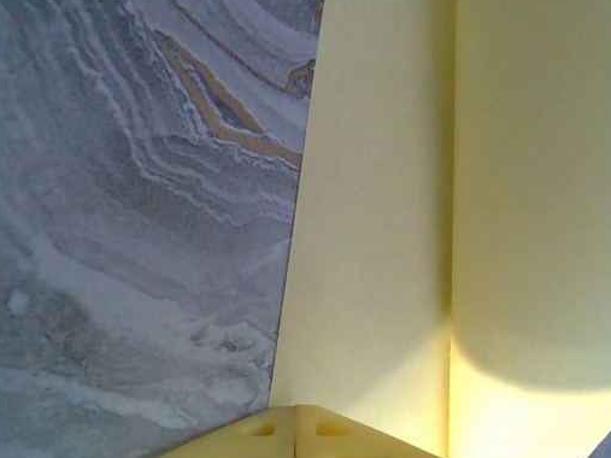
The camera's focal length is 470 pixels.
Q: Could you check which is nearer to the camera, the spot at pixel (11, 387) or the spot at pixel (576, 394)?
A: The spot at pixel (11, 387)
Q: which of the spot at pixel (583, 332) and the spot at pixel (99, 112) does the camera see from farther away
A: The spot at pixel (583, 332)
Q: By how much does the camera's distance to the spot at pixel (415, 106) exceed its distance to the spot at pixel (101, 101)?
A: 41 millimetres
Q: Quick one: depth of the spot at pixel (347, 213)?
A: 94 millimetres
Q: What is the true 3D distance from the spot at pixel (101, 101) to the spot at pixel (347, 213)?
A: 50 millimetres
